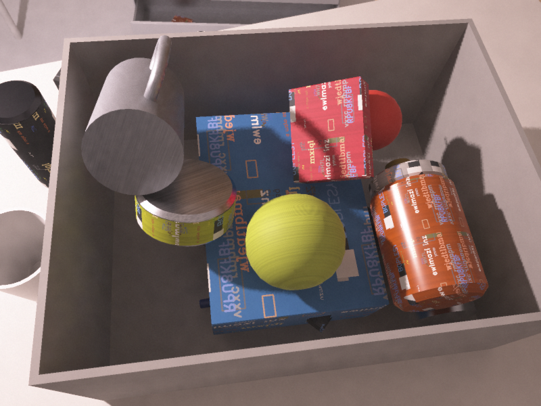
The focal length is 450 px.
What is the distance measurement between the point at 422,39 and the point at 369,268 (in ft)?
0.807

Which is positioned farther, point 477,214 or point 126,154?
point 477,214

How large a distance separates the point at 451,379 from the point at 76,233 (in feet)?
1.284

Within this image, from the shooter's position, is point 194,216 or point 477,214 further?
point 477,214

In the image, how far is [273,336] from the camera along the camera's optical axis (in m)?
0.465

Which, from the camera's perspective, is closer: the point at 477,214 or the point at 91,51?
the point at 91,51

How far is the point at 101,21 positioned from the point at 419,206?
6.197 feet

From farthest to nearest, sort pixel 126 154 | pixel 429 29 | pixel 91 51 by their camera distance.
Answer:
pixel 429 29 → pixel 91 51 → pixel 126 154

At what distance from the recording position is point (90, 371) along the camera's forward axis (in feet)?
0.939

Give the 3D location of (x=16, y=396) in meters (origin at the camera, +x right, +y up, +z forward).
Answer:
(-0.244, -0.186, 0.430)

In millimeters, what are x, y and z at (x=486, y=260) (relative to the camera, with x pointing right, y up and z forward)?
(222, -59, 459)

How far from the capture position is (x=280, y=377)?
1.479 ft

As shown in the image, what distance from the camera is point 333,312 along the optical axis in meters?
0.407

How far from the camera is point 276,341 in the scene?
46.3 centimetres

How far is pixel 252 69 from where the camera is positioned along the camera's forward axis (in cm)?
47.2

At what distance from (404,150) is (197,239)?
1.094 feet

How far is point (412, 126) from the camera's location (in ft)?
1.966

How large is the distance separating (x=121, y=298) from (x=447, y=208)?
337mm

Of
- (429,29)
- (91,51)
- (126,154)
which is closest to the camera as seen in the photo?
(126,154)

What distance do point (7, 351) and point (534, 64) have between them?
779 mm

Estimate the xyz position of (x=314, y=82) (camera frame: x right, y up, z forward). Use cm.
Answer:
(5.0, 13.6, 50.3)

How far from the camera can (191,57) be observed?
447mm

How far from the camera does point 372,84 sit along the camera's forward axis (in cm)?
52.0
